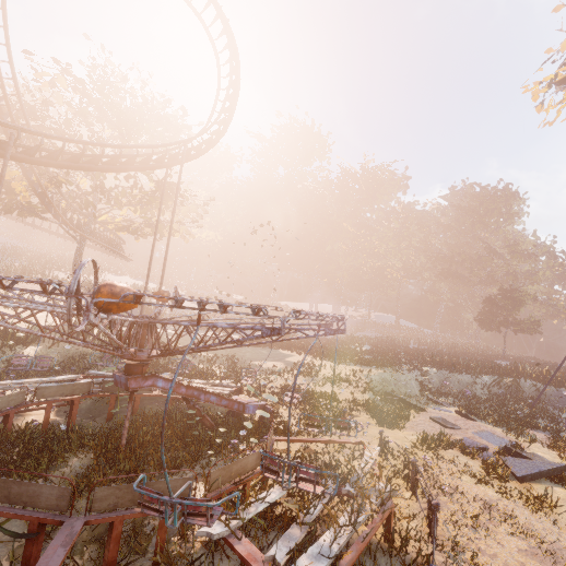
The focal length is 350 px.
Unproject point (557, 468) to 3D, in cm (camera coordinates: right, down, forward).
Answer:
(853, 570, 1079)

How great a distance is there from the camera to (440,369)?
85.8 feet

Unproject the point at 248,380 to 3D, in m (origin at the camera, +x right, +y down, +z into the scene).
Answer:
(-1.20, 3.47, 12.98)

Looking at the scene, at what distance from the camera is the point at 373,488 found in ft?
23.2

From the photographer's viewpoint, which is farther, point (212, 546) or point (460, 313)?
point (460, 313)

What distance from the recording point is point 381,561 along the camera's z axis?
627 centimetres

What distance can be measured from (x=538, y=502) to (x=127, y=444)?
10.8m

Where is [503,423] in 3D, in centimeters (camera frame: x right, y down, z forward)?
(1053, 663, 1660)

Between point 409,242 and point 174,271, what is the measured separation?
4520 centimetres

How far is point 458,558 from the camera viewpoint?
6407mm

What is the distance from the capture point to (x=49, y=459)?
9.12 meters

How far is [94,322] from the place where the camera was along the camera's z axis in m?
4.44

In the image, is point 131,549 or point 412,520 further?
point 412,520

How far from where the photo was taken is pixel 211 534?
212 inches

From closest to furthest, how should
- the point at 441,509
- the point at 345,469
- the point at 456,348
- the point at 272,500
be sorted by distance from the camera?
the point at 272,500 → the point at 441,509 → the point at 345,469 → the point at 456,348

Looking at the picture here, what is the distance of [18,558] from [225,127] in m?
21.2

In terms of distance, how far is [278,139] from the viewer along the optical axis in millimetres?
70512

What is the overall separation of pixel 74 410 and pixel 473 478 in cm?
1167

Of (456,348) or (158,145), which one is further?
(456,348)

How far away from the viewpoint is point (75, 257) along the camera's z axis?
2825 cm

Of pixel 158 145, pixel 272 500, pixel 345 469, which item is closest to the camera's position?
pixel 272 500

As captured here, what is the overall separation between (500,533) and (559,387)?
2219cm

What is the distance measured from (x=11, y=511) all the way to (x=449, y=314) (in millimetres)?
68709
